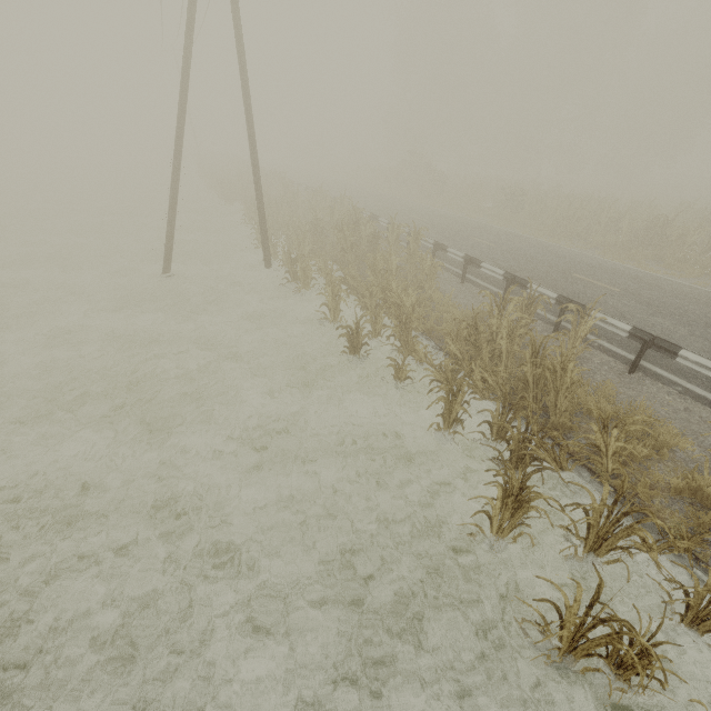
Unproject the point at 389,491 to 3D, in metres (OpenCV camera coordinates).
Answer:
(0.59, 2.36, 6.16)

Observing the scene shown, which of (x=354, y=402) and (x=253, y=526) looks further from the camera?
(x=354, y=402)

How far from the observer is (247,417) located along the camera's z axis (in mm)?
7668

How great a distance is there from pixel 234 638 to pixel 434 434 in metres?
4.71

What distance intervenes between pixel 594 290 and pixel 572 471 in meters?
8.22

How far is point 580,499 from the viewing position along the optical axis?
19.0 feet

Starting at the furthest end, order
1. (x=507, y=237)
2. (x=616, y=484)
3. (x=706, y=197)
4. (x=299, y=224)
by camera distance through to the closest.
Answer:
(x=706, y=197) > (x=507, y=237) > (x=299, y=224) > (x=616, y=484)

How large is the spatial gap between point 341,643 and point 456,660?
1362 millimetres

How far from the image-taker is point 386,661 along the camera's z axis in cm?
416

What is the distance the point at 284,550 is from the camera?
5.24 meters

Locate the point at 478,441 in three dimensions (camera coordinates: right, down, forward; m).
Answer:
(2.49, 1.75, 7.21)

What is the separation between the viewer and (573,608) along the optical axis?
3.60 meters

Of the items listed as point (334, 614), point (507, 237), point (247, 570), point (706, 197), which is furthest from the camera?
point (706, 197)

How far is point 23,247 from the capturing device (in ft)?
57.4

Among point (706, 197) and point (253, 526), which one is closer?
point (253, 526)

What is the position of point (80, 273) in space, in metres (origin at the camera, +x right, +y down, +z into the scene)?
(-11.19, -3.32, 14.47)

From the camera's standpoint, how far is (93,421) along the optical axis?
7.42m

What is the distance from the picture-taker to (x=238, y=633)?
436 cm

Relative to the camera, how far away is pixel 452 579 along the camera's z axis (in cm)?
496

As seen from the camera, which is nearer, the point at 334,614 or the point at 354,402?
the point at 334,614

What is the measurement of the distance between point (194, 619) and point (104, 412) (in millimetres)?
5098
